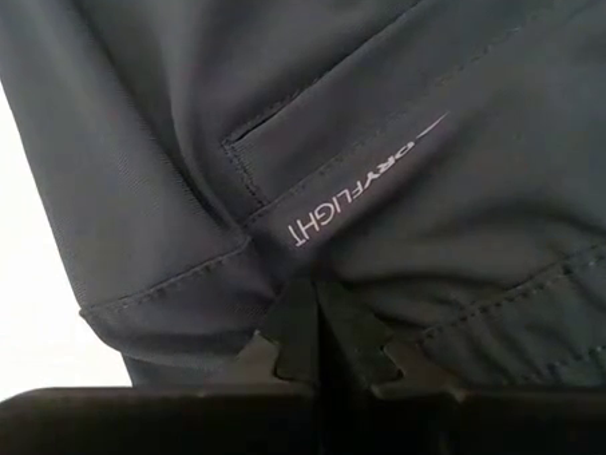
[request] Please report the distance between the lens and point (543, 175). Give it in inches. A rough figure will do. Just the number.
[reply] 4
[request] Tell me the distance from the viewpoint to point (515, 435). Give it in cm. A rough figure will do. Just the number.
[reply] 4
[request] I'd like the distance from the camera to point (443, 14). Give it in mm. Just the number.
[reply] 98
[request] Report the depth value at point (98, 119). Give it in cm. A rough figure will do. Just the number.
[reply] 11
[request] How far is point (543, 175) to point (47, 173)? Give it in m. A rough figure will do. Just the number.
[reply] 0.13
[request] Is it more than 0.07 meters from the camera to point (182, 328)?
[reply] yes
